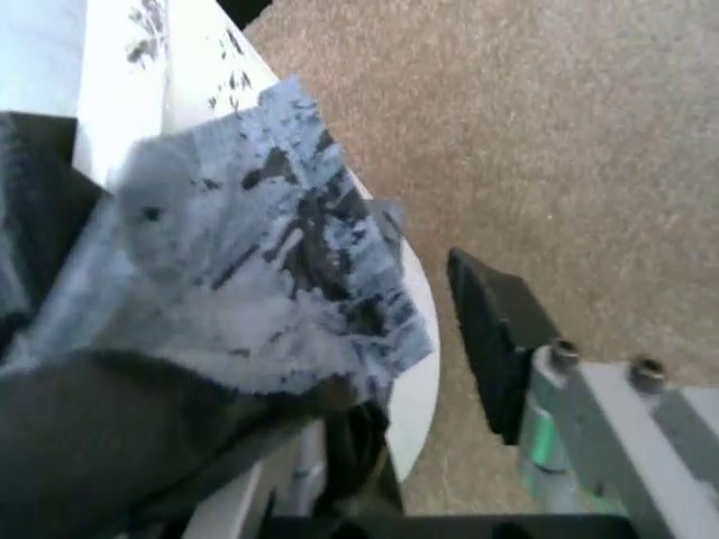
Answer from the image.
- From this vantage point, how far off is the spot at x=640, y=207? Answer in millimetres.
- approximately 234 millimetres
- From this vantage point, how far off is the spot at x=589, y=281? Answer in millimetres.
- approximately 242 millimetres
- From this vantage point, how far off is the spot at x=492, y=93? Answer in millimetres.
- approximately 295 millimetres
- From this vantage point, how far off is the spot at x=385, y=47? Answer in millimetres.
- approximately 357 millimetres
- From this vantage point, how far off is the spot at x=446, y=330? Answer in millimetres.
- approximately 283 millimetres
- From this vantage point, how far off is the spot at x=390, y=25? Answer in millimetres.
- approximately 358 millimetres
